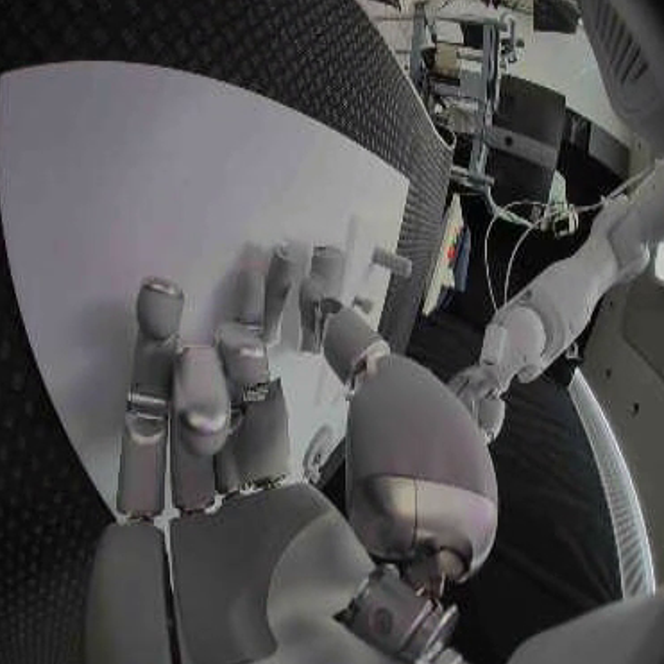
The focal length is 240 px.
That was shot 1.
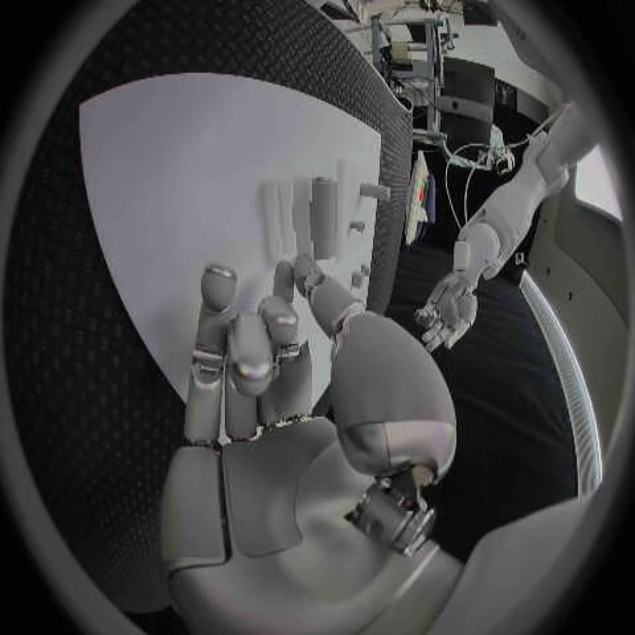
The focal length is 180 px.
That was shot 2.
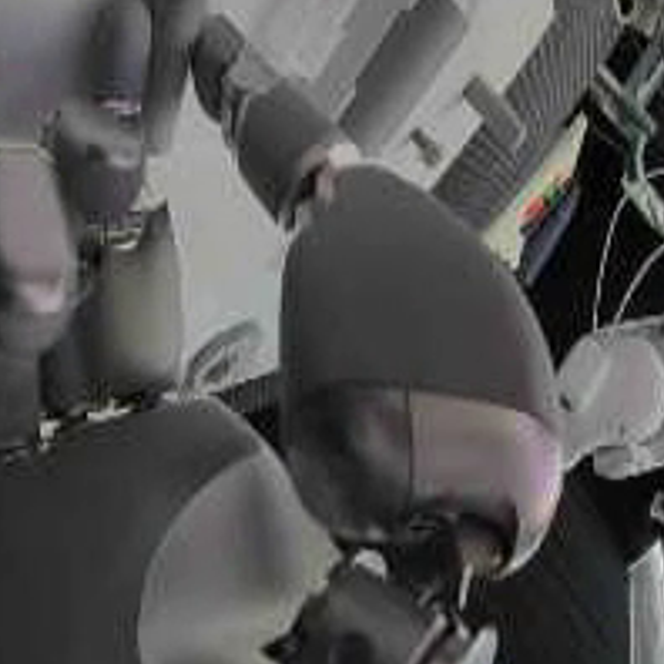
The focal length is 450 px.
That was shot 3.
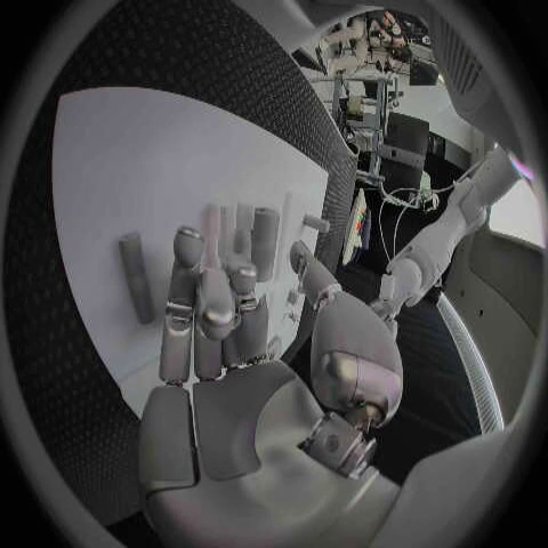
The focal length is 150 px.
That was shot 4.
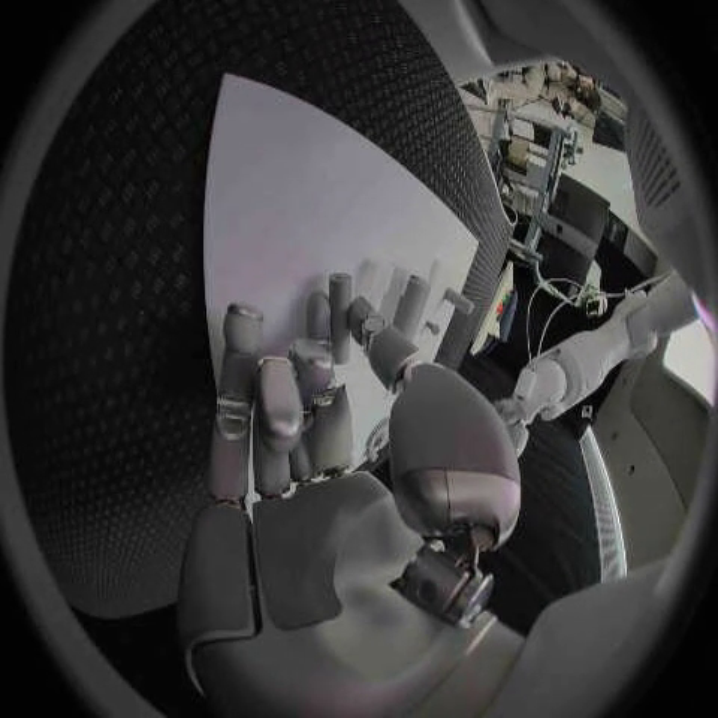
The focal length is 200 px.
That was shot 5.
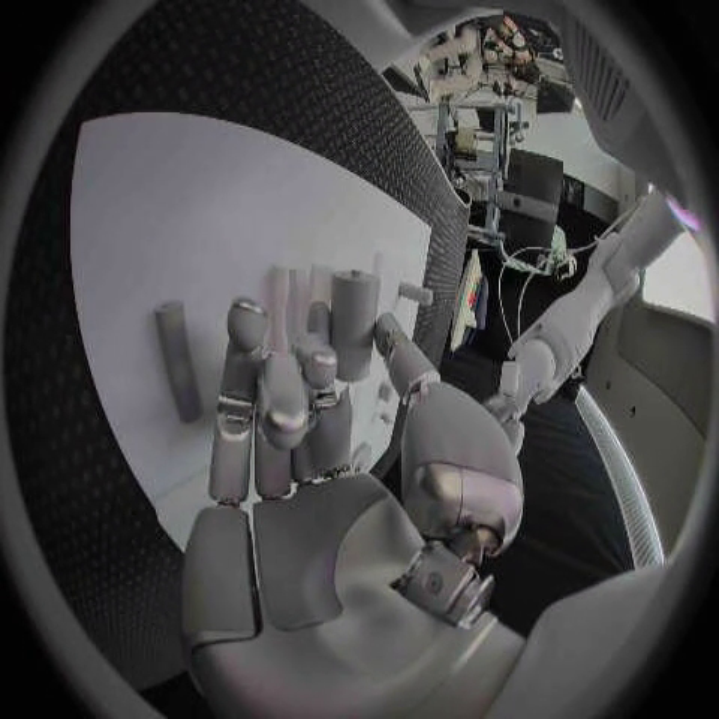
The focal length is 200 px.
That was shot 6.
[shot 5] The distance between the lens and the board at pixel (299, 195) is 9.3 cm.
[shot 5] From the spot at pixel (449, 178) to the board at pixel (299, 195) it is 17.5 cm.
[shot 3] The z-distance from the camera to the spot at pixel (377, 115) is 16.4 cm.
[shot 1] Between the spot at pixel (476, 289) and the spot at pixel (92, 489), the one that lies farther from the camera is the spot at pixel (476, 289).
